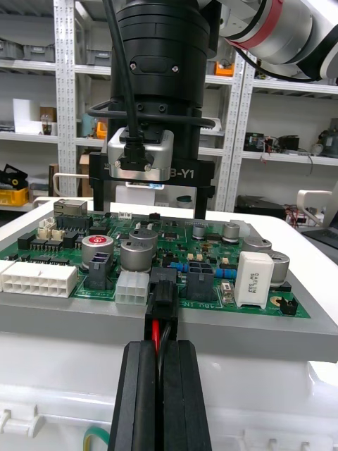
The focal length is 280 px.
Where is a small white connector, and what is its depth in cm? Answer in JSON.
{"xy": [20, 277], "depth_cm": 13.3}
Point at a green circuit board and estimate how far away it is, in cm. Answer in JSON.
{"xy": [183, 243], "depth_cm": 21.2}
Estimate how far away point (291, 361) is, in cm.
12.9
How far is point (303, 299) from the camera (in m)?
0.14
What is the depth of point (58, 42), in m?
2.10
